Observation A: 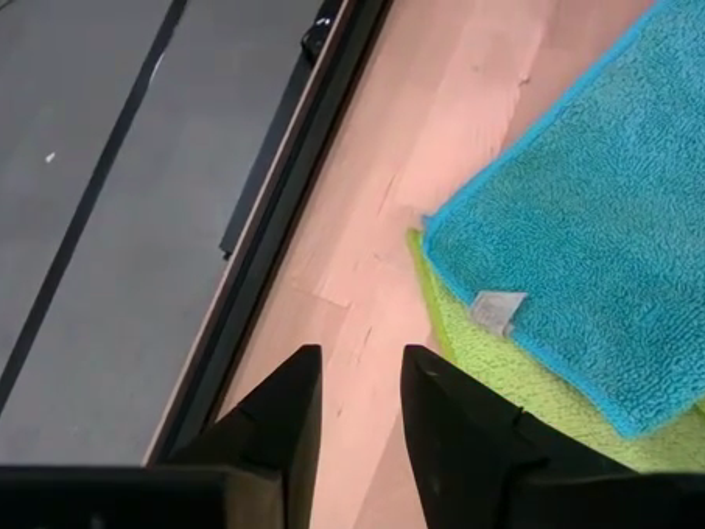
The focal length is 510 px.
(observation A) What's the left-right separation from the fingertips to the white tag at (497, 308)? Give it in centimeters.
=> right 7.5
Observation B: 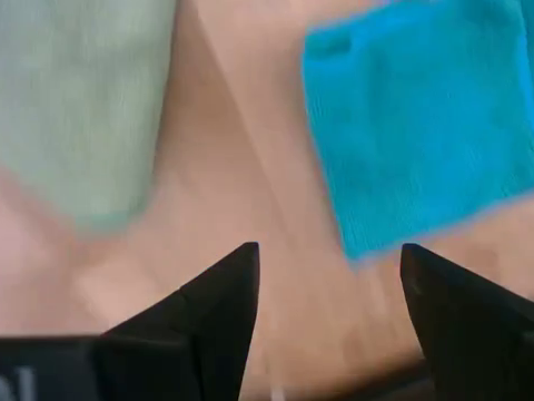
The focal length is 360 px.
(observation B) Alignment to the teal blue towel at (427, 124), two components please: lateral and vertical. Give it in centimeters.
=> right 6.2, up 2.2
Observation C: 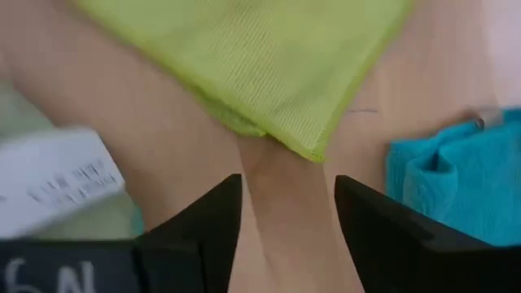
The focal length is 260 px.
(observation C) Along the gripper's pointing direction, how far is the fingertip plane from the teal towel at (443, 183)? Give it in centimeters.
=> 3.2
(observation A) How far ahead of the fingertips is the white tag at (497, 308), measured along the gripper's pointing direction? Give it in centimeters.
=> 12.7
